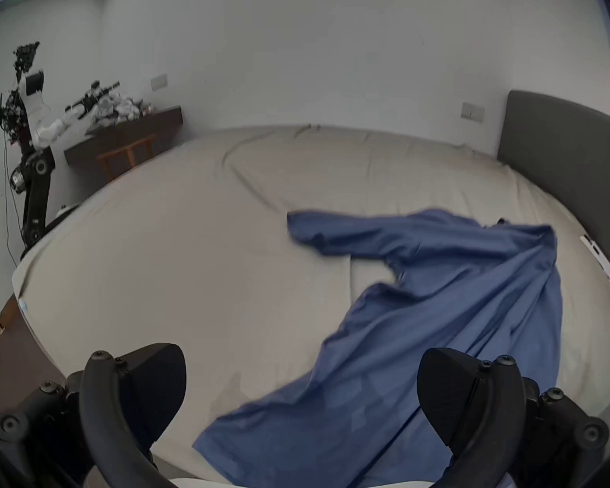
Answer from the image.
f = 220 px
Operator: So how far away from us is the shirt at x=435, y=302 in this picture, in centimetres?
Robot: 21.8 centimetres
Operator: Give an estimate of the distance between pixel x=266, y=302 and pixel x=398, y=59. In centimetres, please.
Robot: 140.9 centimetres
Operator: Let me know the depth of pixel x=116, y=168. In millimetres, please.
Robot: 1043 millimetres
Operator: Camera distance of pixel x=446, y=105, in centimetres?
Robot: 99.1 centimetres
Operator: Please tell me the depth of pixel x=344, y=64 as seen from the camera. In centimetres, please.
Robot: 98.0 centimetres
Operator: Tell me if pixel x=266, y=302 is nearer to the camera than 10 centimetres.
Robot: no
